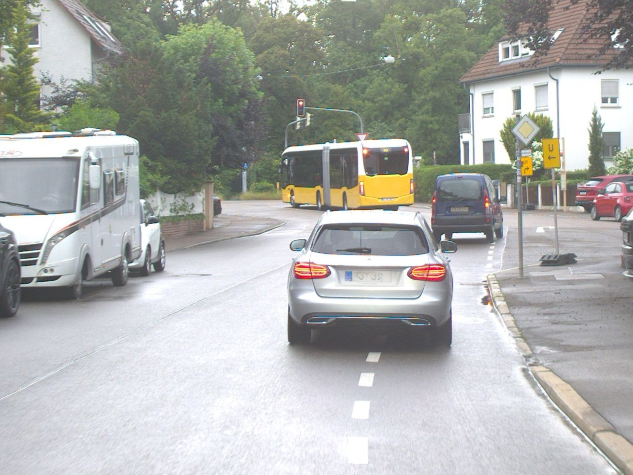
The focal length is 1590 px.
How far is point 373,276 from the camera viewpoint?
1597 cm

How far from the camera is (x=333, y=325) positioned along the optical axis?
1605 cm

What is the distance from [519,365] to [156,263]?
53.3 feet

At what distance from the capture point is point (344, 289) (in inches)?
629

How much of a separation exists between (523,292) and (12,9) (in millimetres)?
23065

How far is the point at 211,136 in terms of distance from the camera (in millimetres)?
53394

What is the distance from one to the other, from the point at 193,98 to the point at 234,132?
4243 mm

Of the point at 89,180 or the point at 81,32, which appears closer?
the point at 89,180

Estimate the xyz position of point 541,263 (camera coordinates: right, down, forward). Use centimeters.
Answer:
(479, 54, 3400)

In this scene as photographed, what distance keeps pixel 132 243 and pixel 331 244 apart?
11.9 meters

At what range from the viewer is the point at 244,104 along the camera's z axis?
57.4 metres

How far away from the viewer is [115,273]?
1016 inches

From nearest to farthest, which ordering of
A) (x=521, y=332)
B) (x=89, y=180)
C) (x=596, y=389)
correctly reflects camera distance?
(x=596, y=389), (x=521, y=332), (x=89, y=180)

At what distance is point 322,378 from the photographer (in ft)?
46.5

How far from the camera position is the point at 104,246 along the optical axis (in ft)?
81.7

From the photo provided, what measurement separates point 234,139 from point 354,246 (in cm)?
4111

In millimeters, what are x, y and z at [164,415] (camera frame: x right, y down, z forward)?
(-1130, 1314, 11850)

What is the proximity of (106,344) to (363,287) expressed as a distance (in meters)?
2.94

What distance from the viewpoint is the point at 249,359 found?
15700mm

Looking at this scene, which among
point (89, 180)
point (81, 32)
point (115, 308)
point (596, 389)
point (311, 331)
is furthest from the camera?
point (81, 32)

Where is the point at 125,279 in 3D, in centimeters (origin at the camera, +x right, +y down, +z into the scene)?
(-356, 77, 2961)

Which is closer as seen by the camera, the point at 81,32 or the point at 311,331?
the point at 311,331

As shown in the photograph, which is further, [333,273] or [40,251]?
[40,251]
